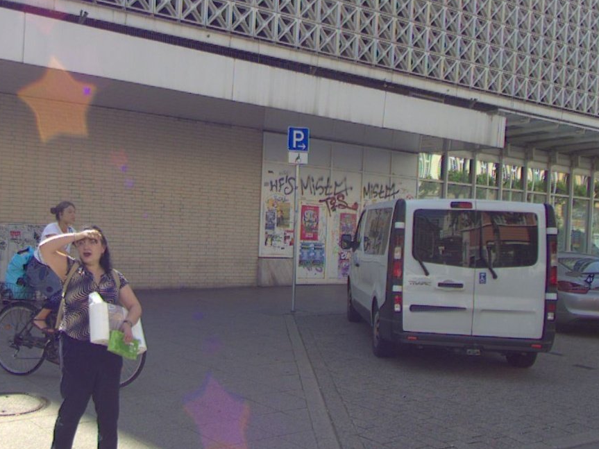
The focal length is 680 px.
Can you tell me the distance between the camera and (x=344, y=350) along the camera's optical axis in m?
8.86

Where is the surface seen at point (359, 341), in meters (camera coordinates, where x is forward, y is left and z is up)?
(9.47, -0.77, -1.52)

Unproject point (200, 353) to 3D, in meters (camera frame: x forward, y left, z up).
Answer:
(7.88, 1.14, -1.45)

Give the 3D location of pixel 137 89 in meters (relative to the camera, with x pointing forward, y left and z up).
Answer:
(12.46, 3.01, 2.43)

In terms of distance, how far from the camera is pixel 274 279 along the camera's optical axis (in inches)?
664

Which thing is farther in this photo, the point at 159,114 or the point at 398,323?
the point at 159,114

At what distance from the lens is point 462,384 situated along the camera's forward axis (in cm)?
755

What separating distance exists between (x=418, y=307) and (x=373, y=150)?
37.7 ft

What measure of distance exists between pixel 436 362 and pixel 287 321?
2999mm

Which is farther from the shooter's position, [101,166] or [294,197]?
[294,197]

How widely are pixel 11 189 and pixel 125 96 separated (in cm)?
287

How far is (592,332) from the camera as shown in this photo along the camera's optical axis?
1202 centimetres

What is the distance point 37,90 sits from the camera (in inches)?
503

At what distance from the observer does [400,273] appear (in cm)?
818

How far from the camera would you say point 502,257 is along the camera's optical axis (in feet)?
27.0

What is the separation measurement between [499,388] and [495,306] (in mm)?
1041

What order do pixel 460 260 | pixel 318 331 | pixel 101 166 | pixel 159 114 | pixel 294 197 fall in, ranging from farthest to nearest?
pixel 294 197
pixel 159 114
pixel 101 166
pixel 318 331
pixel 460 260

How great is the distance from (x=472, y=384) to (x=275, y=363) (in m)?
2.06

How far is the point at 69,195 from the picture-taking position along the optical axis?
13.4 meters

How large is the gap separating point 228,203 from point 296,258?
251 centimetres

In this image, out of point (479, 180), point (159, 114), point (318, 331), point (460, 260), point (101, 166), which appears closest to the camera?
point (460, 260)

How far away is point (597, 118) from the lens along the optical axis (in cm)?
2487

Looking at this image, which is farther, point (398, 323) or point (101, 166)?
point (101, 166)
